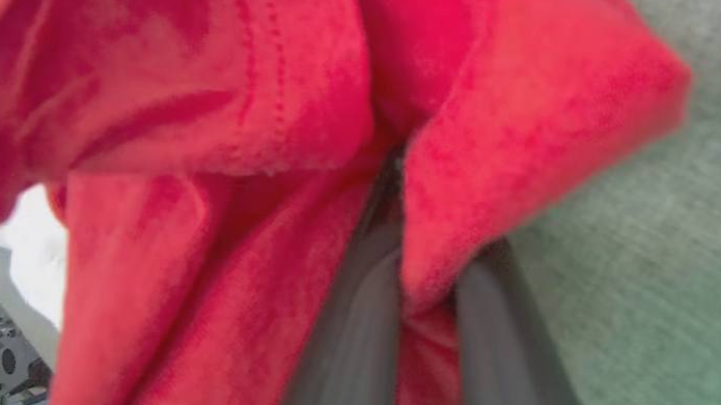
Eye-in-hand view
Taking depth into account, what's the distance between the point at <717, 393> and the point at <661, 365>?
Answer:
0.009 m
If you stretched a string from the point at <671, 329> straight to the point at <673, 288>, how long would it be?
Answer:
0.007 m
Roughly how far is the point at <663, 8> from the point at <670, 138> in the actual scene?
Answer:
0.021 m
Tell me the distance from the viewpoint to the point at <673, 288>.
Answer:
0.080 m
